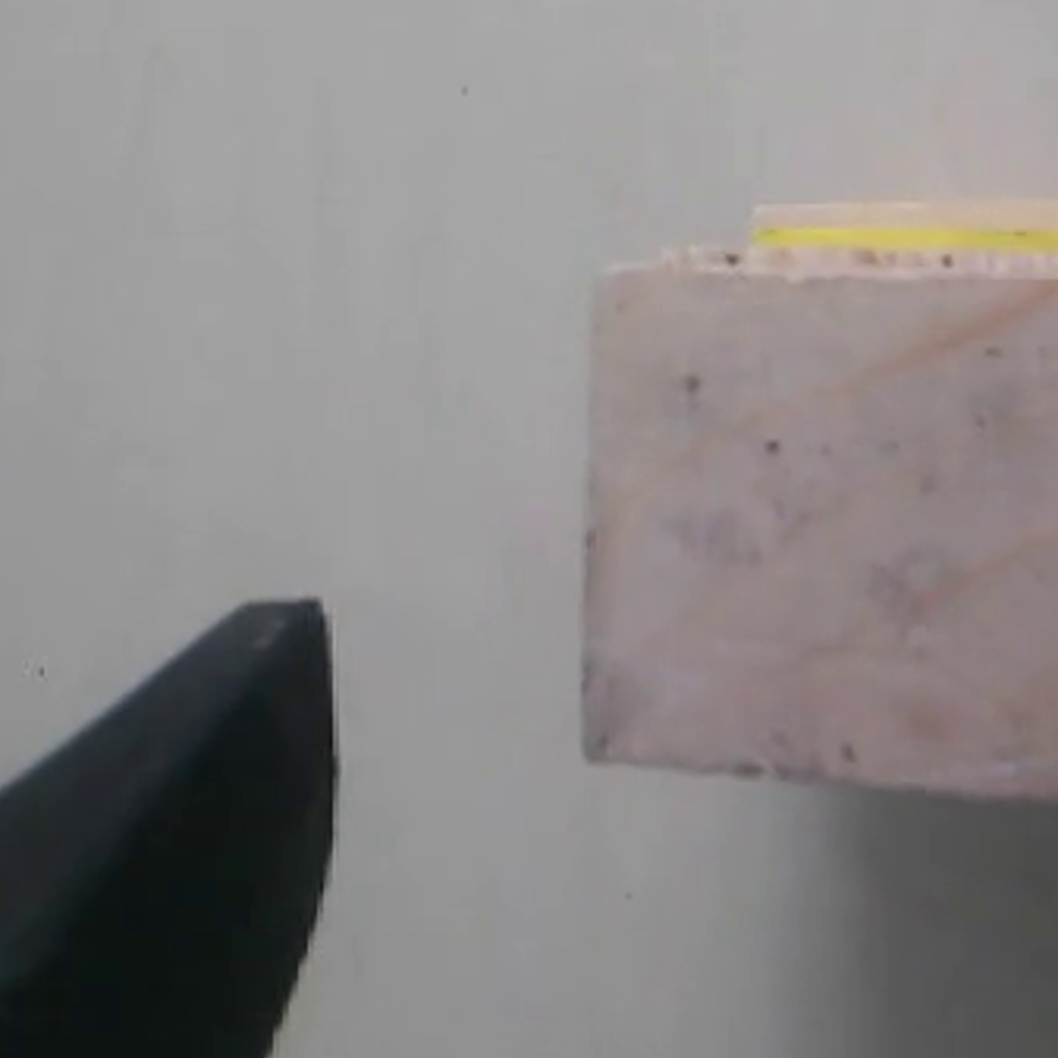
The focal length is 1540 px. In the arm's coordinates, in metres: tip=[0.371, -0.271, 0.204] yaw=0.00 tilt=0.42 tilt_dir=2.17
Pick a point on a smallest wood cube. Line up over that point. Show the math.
Smallest wood cube: pixel (861, 488)
Going straight down, the gripper lands at: (741, 721)
Gap right in the image ≈ 0.009 m
Gap up in the image ≈ 0.018 m
Image right, in the arm's axes = (cos(yaw), sin(yaw)) = (cos(0.00), sin(0.00)) = (1.000, 0.000)
Image up, in the arm's axes = (-sin(yaw), cos(yaw)) = (0.000, 1.000)
Move = gap right × image right + gap up × image up = 0.009 × (1.000, 0.000) + 0.018 × (0.000, 1.000) = (0.009, 0.018) m
Target = tip + move = (0.371, -0.271) + (0.009, 0.018) = (0.380, -0.253) m
Distance to move = √(0.009² + 0.018²) = 0.02012 m
Already lined up (within 0.02 m)? 0.02012 ≥ 0.02, so no
